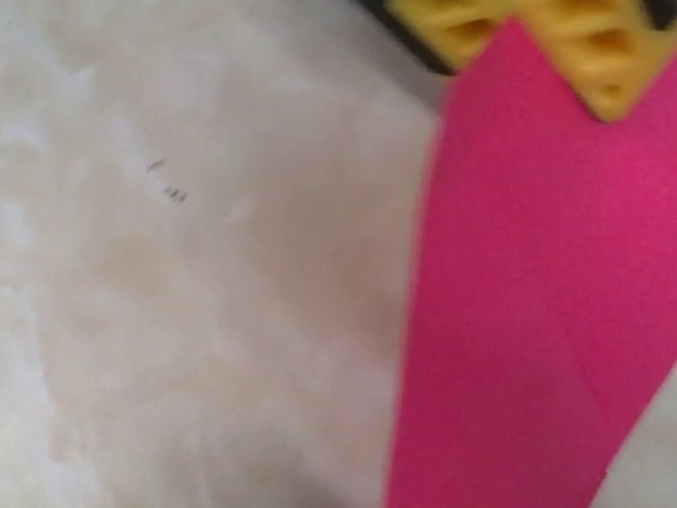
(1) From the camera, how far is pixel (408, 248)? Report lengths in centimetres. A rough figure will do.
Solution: 17
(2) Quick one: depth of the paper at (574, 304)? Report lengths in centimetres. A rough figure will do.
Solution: 14
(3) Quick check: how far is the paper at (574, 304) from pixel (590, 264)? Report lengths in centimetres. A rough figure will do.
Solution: 1
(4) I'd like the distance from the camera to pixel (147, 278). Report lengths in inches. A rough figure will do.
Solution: 6
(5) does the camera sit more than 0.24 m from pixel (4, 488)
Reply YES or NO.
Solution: NO
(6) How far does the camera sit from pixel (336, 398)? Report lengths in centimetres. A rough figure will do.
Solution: 15
